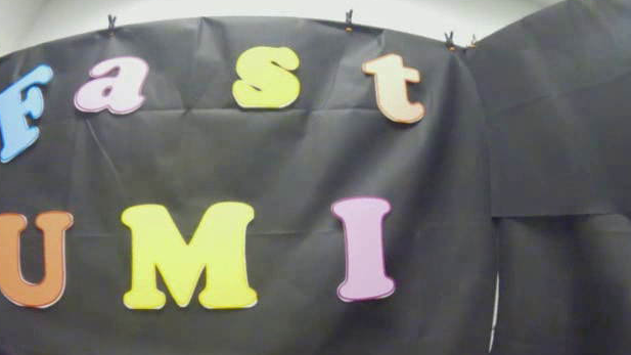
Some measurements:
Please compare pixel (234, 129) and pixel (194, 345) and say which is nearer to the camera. pixel (194, 345)
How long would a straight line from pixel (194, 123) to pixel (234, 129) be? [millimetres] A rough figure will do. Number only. 113
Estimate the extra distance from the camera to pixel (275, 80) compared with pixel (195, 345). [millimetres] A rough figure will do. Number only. 228
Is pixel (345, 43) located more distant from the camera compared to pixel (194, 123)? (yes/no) yes
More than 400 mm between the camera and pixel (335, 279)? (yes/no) yes
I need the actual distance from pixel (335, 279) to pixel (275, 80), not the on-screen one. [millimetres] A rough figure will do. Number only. 649
